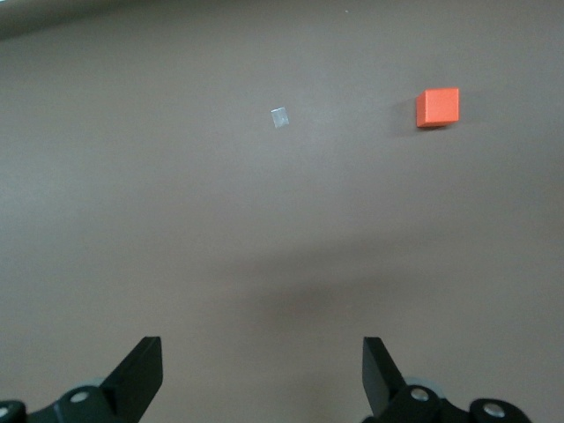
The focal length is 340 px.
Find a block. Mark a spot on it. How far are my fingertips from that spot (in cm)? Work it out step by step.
Where the fingertips would meet: pixel (263, 344), depth ≈ 16.4 cm
Block: pixel (437, 103), depth ≈ 50.0 cm
Ahead = object depth - fingertip depth = 50.0 - 16.4 = 33.6 cm
Right of the fingertips ≈ 23.5 cm
Down from the fingertips ≈ -22.7 cm
Total distance = √(ahead² + right² + down²) = √(33.6² + 23.5² + (-22.7)²) = 46.9 cm
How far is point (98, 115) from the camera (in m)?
0.604
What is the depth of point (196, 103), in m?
0.585
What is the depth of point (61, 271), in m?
0.651
